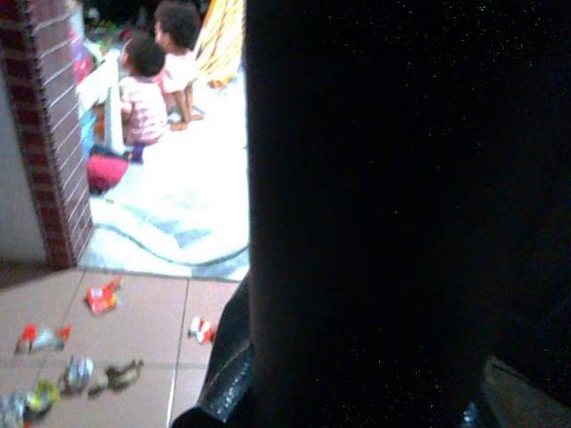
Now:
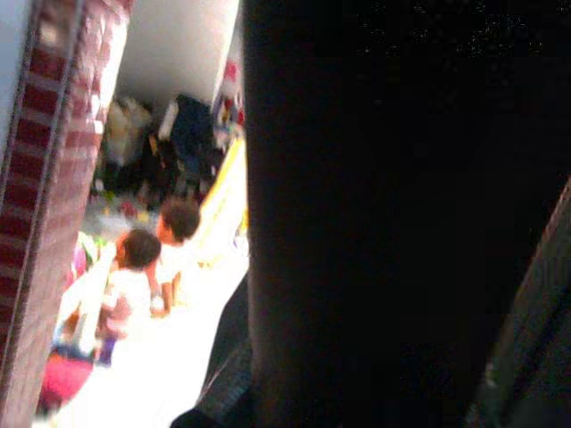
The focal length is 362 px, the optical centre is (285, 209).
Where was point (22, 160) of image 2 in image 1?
out of view
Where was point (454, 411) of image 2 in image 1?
on the gripper
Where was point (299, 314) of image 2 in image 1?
on the gripper
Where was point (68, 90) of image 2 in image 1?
out of view
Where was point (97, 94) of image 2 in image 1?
out of view
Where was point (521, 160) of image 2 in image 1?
on the gripper
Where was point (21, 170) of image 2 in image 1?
out of view
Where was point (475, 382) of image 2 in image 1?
on the gripper
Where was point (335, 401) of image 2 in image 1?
out of view
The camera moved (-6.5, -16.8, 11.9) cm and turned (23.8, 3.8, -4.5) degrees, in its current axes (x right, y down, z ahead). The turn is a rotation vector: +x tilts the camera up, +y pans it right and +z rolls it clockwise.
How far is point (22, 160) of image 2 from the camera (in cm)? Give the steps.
In image 1: out of view, so can't triangulate
Depth ≈ 50.1 cm
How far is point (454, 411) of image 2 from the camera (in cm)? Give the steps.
In image 1: it moves with the camera, so can't triangulate
Depth ≈ 6.5 cm
